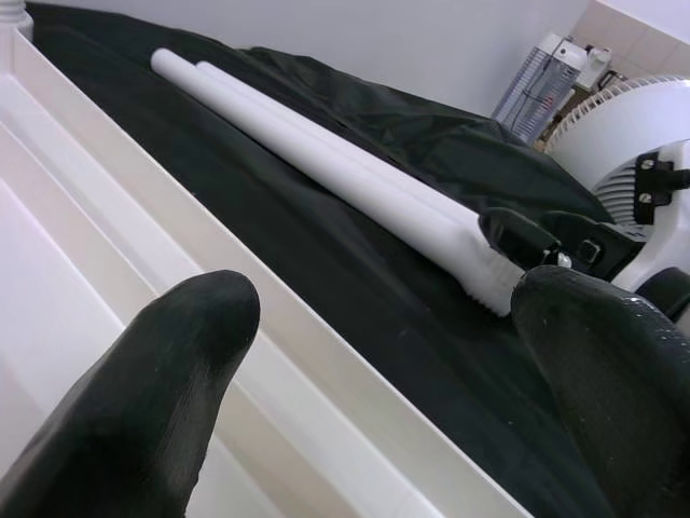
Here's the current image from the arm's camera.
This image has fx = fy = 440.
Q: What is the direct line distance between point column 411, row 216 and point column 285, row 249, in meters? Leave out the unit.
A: 0.102
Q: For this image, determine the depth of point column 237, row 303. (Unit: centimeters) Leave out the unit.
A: 8.9
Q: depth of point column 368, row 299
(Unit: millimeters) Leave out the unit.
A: 289
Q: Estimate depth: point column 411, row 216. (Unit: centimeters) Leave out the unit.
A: 34.0
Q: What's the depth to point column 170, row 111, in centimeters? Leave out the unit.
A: 38.7
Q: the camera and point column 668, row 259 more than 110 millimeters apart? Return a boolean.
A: True
